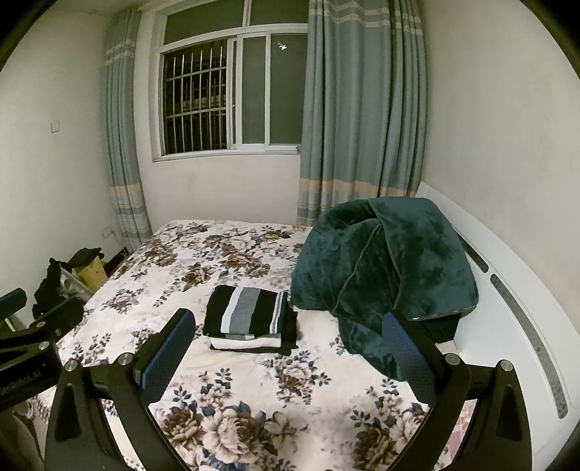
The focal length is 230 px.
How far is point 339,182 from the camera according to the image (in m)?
1.546

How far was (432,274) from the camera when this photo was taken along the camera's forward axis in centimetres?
72.7

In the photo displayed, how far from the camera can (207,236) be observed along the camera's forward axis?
4.652 feet

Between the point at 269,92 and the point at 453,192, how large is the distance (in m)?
1.424

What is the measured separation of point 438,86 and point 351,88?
61.9cm

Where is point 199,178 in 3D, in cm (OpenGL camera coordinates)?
(-73.8, 47.3, -171.1)

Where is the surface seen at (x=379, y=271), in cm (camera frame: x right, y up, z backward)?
(35.8, -14.3, -84.5)

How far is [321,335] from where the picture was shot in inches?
31.40

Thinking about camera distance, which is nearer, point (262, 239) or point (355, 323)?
point (355, 323)

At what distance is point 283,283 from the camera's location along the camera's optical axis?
40.82 inches

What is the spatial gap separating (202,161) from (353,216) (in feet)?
4.151

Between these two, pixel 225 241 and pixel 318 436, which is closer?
pixel 318 436

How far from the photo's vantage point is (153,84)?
4.628 ft

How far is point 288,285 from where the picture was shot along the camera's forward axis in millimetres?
1025

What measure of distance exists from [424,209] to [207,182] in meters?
1.555

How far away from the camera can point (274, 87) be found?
1.446 metres

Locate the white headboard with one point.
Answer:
(516, 308)

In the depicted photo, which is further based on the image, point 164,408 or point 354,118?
point 354,118
